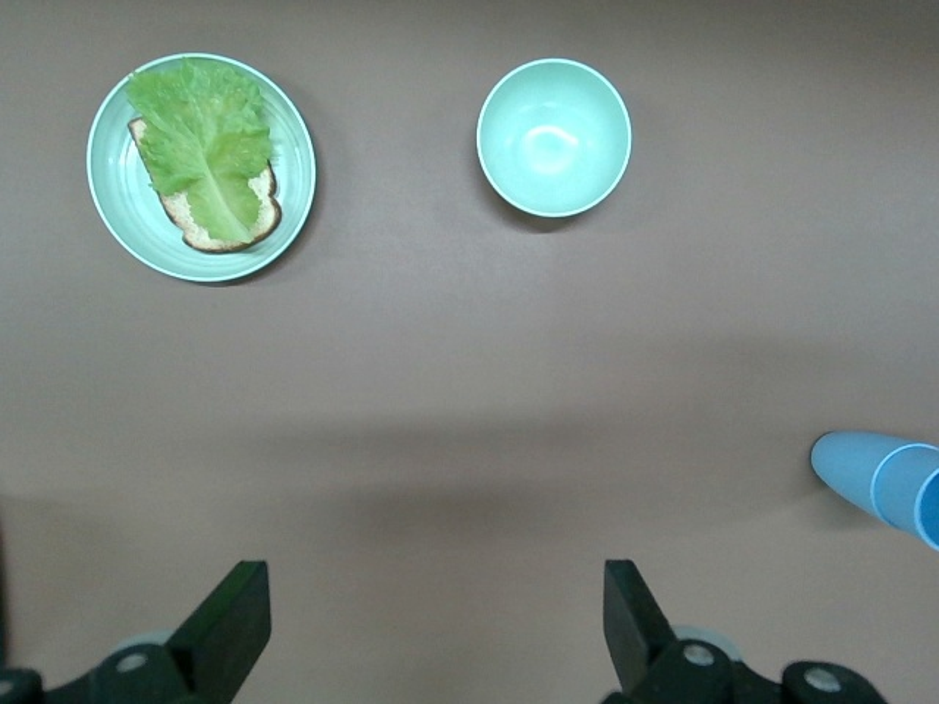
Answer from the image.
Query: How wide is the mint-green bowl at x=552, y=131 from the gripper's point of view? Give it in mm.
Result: Approximately 133 millimeters.
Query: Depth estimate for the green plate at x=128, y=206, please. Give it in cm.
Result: It's 51.0 centimeters away.
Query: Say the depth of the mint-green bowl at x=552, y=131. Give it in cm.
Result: The mint-green bowl at x=552, y=131 sits about 52.6 centimeters away.
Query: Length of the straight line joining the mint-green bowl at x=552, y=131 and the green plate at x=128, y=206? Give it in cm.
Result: The distance is about 39.2 centimeters.
